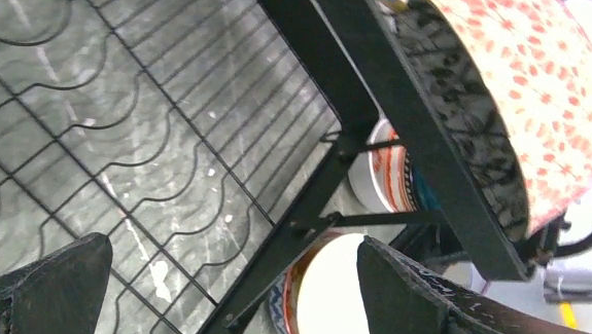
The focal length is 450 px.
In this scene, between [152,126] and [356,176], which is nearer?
[152,126]

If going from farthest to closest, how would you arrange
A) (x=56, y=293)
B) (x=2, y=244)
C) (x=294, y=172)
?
(x=294, y=172), (x=2, y=244), (x=56, y=293)

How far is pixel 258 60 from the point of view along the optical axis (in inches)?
17.65

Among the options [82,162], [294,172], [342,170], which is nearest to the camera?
[82,162]

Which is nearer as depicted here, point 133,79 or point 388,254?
point 388,254

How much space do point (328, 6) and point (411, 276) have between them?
0.095 m

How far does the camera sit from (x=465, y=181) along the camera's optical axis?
17.3cm

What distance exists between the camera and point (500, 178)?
17.0 cm

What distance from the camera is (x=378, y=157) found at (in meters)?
0.452

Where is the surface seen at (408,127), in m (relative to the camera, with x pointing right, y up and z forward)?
(0.041, 0.014, 0.171)

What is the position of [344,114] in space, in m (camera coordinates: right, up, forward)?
(0.050, 0.055, 0.481)

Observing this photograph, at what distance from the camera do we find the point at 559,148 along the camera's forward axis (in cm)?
15.0

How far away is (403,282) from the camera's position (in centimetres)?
10.6

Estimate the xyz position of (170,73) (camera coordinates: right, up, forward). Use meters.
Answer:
(-0.108, 0.080, 0.377)

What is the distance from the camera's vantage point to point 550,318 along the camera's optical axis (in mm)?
825

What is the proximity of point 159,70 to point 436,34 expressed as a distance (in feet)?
0.880

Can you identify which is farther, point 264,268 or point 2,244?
point 264,268

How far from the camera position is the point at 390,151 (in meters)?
0.441

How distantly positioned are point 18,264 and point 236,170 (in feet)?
0.642

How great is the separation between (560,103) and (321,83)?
33.2 cm

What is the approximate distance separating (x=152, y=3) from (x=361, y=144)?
0.228m

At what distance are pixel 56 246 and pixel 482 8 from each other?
0.932 ft

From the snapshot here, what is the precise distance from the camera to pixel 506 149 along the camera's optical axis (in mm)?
158
